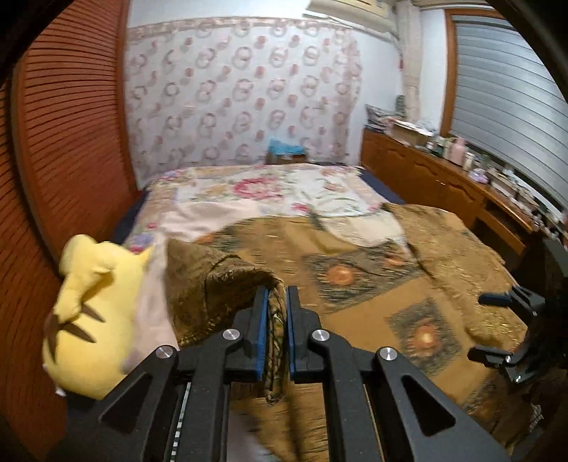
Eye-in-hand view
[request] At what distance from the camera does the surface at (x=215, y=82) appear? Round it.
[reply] Approximately 149 centimeters
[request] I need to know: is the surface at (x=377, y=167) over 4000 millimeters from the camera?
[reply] No
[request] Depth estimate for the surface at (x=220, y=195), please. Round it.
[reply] Approximately 105 centimeters
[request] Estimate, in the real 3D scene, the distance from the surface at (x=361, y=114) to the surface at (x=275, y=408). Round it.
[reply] Approximately 248 centimeters
